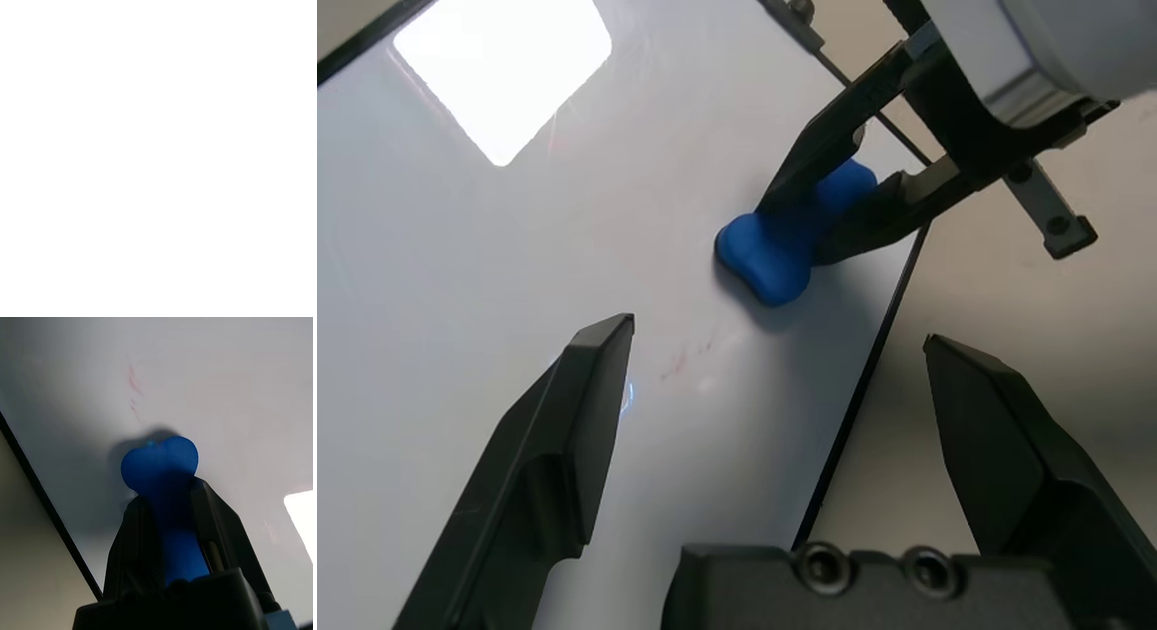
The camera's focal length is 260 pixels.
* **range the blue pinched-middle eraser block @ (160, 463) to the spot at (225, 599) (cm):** 7.9
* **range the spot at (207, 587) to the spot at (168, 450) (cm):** 8.0
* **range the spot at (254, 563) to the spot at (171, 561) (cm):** 5.9
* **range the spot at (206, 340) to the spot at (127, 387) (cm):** 4.8
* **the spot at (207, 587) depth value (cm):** 6.7
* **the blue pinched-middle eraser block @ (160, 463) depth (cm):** 13.2
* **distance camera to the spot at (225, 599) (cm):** 6.3
